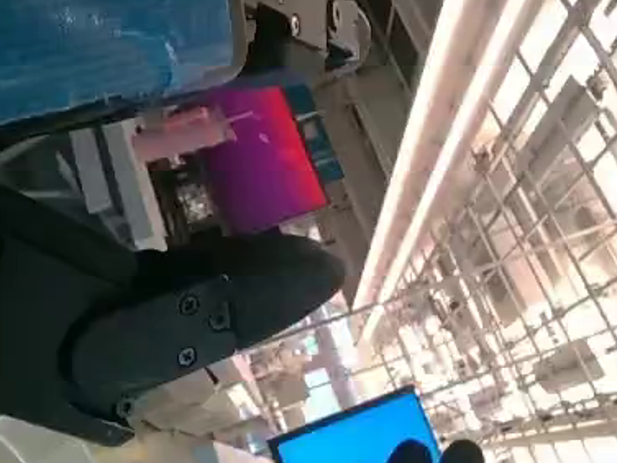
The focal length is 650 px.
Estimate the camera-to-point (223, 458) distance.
I'd estimate 1.4 metres.
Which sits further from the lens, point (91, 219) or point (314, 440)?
Point (91, 219) sits farther back.
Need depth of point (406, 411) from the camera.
Close to 1.5 metres.
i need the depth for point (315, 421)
It's roughly 1.5 metres from the lens.
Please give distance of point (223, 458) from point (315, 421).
Close to 0.2 metres.
